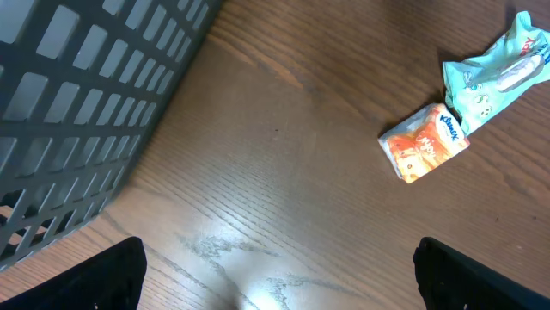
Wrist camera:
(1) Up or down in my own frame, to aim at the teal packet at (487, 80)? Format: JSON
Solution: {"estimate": "up"}
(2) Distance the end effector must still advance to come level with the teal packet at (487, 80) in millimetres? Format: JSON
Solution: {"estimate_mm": 200}
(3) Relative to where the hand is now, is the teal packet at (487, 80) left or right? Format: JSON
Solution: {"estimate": "right"}
